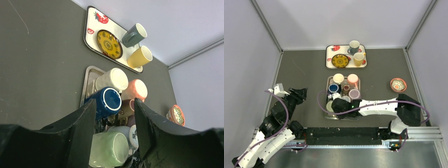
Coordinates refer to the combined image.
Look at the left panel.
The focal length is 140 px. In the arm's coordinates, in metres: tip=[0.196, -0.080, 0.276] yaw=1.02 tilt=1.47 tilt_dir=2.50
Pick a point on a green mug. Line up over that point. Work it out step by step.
Green mug: pixel (108, 148)
Going straight down, the gripper lands at: (42, 137)
Error right in the image ≈ 0.129 m
Error up in the image ≈ -0.022 m
Image right, in the arm's axes = (cos(yaw), sin(yaw)) = (cos(1.02), sin(1.02)) = (0.523, 0.852)
Image up, in the arm's axes = (-sin(yaw), cos(yaw)) = (-0.852, 0.523)
Move = error right * image right + error up * image up = 0.129 * (0.523, 0.852) + (-0.022) * (-0.852, 0.523) = (0.086, 0.098) m
New position = tip + move = (0.196, -0.080) + (0.086, 0.098) = (0.282, 0.018) m
Length of the move = sqrt(0.086^2 + 0.098^2) = 0.130 m
Lined up already (within 0.02 m)? 0.130 >= 0.02, so no
